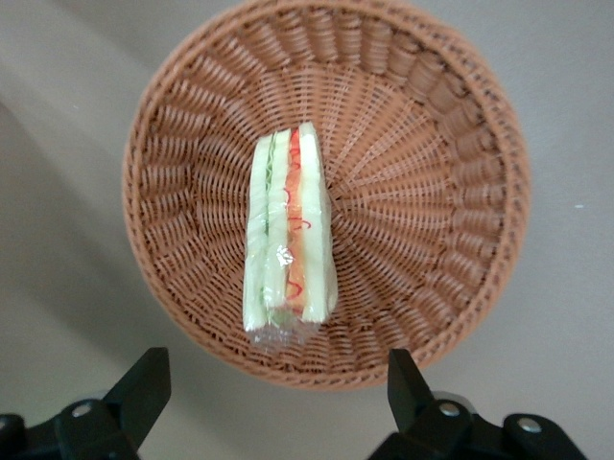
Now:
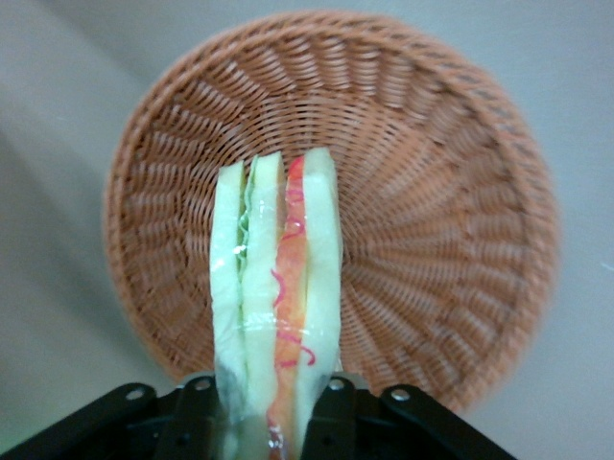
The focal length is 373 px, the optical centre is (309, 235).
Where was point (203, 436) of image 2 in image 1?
on the gripper
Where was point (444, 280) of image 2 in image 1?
[434, 227]
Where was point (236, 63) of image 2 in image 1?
[237, 39]
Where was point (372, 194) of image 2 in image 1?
[364, 151]
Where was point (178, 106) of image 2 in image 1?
[188, 81]
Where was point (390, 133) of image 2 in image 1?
[377, 96]
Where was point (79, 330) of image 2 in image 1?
[98, 307]
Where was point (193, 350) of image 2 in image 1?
[210, 308]
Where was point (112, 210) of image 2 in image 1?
[131, 179]
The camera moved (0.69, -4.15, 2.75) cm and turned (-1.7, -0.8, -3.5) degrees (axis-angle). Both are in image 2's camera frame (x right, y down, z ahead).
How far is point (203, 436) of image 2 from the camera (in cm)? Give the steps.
Match in image 1: it moves with the camera, so can't triangulate
Estimated depth ~ 8.7 cm
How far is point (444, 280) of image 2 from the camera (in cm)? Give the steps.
Match in image 1: (434, 227)
Lens distortion: small
Without the rotation = (434, 227) rotated by (1.7, 0.8, 3.5) degrees = (441, 224)
Shift in y = 224 - 280 = -56 px
Pixels from centre = 224 - 235 = -11 px
Depth = (focal length * move down - pixels from centre * move ahead) / shift = (373 * (-4.15) - (-11) * 2.75) / (-56) = (-1547.95 - (-30.25)) / (-56) = -1517.7 / (-56) = 27.1 cm
